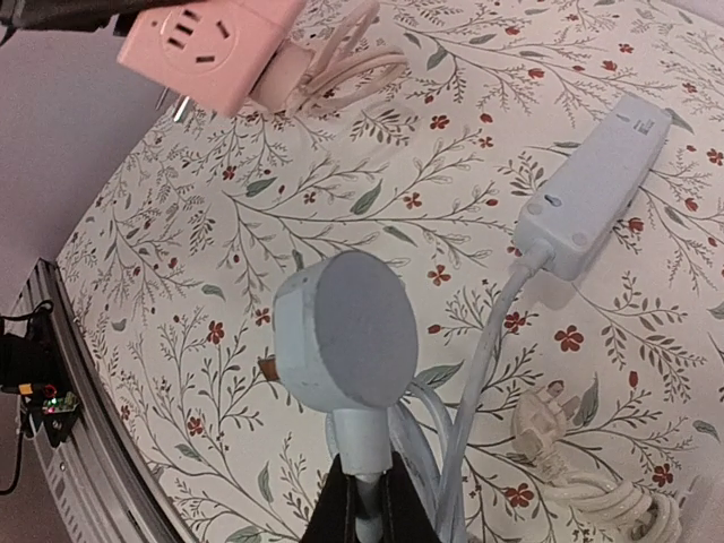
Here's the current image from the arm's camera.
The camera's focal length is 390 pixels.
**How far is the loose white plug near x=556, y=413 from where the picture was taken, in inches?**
~6.6in

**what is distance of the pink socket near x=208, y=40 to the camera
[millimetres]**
~123mm

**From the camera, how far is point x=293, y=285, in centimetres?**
~9.5cm

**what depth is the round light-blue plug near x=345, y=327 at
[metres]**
~0.089m

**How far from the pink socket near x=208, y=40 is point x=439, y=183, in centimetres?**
~19.3cm

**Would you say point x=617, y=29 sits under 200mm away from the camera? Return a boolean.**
false

